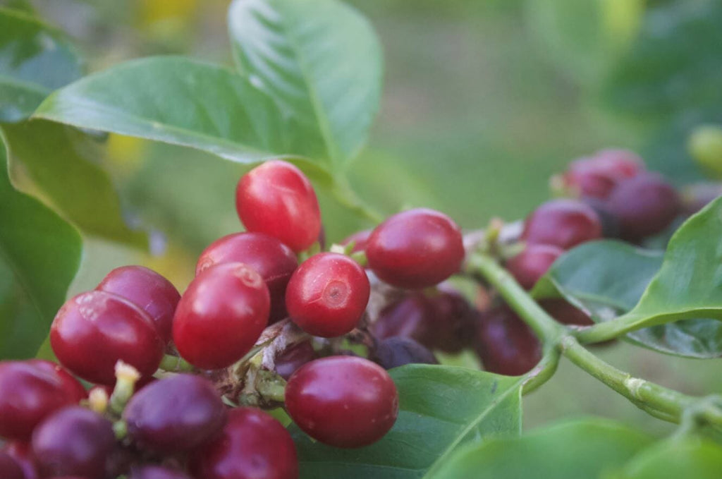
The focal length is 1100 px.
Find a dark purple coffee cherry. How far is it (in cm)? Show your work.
Location: (175, 414)
Opposite edges: (127, 423), (222, 404)
Size in the image = √((222 − 127)² + (423 − 404)²) = 97 px
Physical size ≈ 1.2 cm
Distance from the camera = focal length × physical size ÷ size in the image = 1100 × 1.2 ÷ 97 = 13.6 cm
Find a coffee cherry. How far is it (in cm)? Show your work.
Location: (342, 401)
Opposite edges: (286, 392), (397, 408)
Size in the image = √((397 − 286)² + (408 − 392)²) = 112 px
Physical size ≈ 1.5 cm
Distance from the camera = focal length × physical size ÷ size in the image = 1100 × 1.5 ÷ 112 = 14.7 cm
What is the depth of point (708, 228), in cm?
17.3
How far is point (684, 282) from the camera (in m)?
0.174
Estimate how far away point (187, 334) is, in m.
0.149
